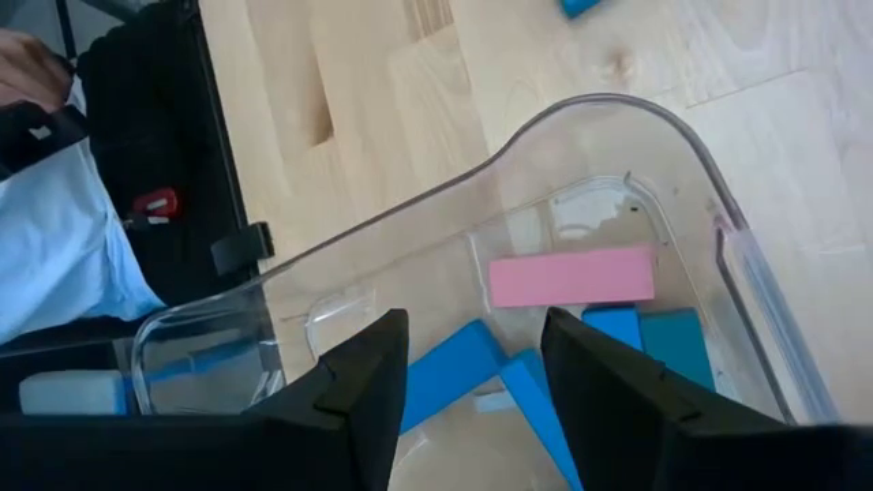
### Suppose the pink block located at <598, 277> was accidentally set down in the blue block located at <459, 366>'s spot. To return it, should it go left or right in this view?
right

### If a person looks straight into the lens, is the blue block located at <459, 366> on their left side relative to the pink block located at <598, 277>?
no

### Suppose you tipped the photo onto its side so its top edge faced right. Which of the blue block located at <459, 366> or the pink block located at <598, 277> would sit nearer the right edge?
the pink block

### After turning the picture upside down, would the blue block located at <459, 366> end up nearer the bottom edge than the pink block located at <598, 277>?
no

